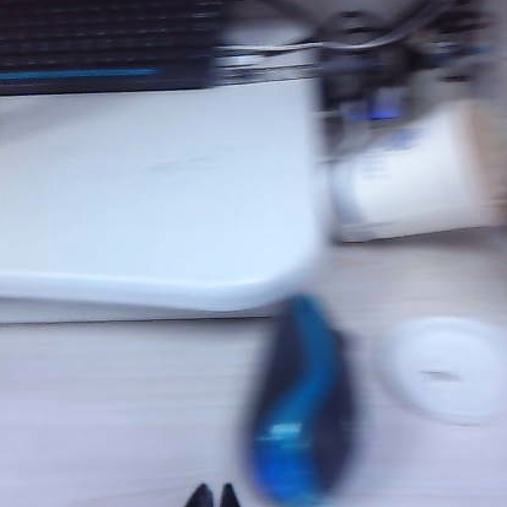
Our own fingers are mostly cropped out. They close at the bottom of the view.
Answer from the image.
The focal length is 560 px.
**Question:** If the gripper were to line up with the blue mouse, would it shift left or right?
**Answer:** Right.

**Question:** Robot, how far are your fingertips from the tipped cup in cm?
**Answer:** 25.1 centimeters.

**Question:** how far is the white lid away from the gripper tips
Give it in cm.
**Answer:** 21.3 centimeters.

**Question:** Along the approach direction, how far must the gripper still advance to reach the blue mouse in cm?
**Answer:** 9.2 centimeters.

